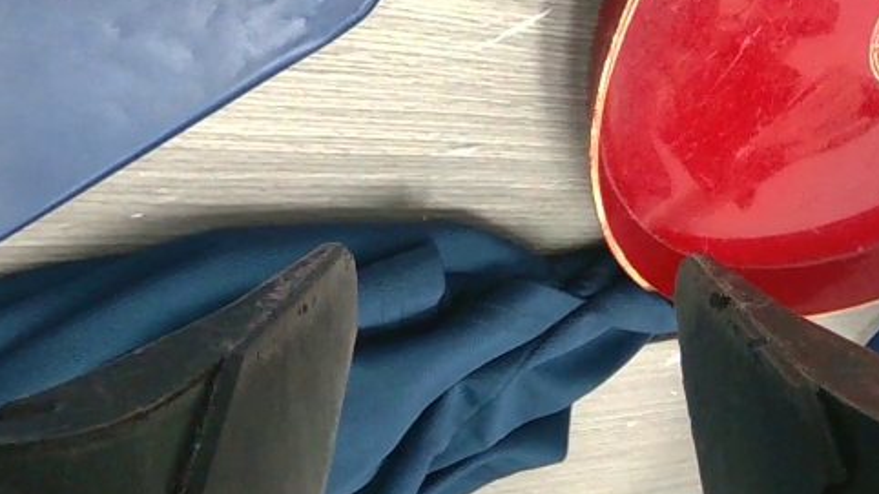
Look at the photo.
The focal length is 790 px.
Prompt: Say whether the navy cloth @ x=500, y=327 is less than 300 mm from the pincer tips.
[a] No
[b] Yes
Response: [b]

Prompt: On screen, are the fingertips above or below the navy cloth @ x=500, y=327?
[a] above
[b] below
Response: [a]

